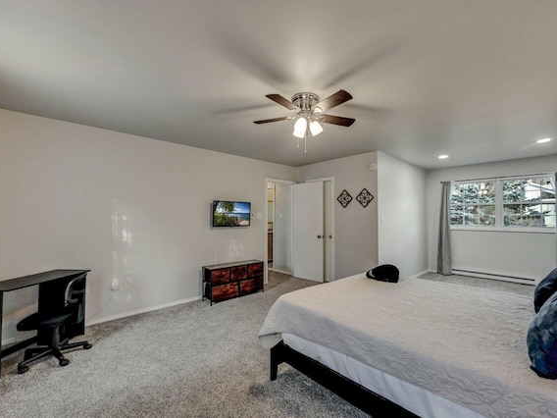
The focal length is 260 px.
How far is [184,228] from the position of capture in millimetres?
4129

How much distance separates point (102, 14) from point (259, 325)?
309cm

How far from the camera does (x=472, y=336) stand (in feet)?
4.76

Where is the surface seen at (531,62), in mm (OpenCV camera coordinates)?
(1829, -1056, 1770)

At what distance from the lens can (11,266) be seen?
290 cm

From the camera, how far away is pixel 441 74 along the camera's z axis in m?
1.97

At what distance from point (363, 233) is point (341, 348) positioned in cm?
306

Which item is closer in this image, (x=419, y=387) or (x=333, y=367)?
(x=419, y=387)

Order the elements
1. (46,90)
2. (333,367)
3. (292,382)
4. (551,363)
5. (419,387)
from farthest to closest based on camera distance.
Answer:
1. (46,90)
2. (292,382)
3. (333,367)
4. (419,387)
5. (551,363)

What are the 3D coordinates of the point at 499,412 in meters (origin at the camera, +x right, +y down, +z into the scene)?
(0.94, 0.86, 1.05)

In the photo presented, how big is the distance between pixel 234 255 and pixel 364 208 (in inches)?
96.7

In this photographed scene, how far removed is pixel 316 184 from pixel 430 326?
382cm

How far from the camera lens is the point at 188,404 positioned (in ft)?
6.09

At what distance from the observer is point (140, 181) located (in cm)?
374

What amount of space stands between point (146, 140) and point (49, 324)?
2450 millimetres

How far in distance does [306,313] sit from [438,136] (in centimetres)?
316

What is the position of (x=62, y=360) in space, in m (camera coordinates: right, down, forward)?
(-1.91, 1.34, 2.40)

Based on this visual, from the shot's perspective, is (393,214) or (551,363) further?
(393,214)

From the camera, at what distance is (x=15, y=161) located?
2950 mm

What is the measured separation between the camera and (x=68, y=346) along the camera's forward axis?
2620 mm

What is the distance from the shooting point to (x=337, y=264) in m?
4.88

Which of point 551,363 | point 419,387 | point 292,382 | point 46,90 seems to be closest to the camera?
point 551,363

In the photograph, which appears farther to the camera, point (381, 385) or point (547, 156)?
point (547, 156)
